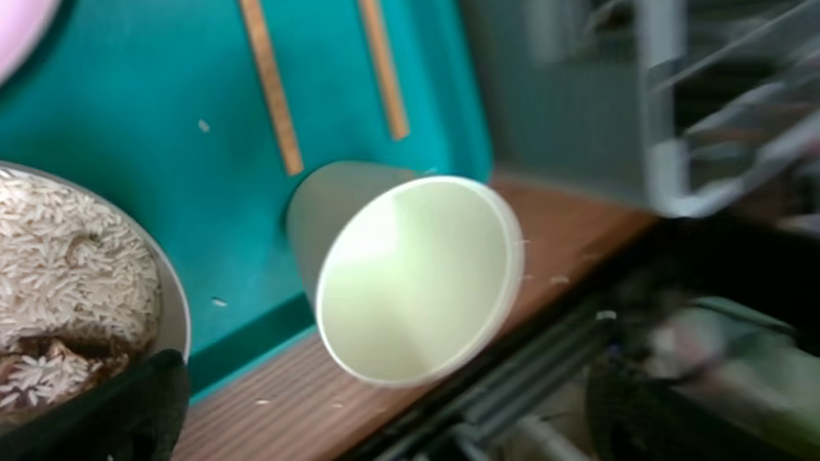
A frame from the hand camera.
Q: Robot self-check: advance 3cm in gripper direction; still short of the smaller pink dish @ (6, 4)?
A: Yes.
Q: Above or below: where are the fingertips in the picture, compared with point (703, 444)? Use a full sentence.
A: In the picture, the fingertips are above point (703, 444).
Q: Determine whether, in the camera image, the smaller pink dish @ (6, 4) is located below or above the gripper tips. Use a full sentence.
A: The smaller pink dish @ (6, 4) appears above the gripper tips in the camera image.
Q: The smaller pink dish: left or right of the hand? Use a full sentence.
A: Relative to my fingers, the smaller pink dish is on my left.
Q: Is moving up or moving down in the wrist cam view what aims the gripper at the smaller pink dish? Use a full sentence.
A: Pointing the TCP at the smaller pink dish means moving it in the image up.
